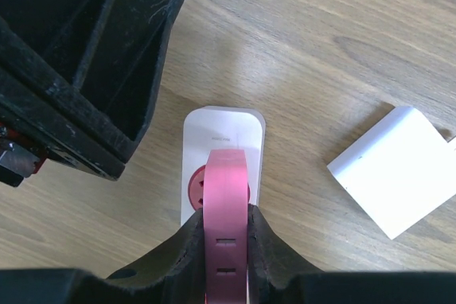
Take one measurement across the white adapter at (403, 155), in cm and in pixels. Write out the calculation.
Actual size ≈ 5.6 cm
Edge pixels: (377, 124), (443, 202)
Size in pixels = √((443 − 377)² + (202 − 124)²) = 102 px
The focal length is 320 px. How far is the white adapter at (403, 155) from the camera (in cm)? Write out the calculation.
Distance from the camera = focal length × actual size / size in pixels = 320 × 5.6 / 102 = 17.6 cm
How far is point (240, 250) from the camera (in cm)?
9.3
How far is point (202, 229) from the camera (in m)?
0.115
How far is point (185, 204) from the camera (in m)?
0.190
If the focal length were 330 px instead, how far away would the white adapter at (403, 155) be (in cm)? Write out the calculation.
Distance from the camera = focal length × actual size / size in pixels = 330 × 5.6 / 102 = 18.1 cm
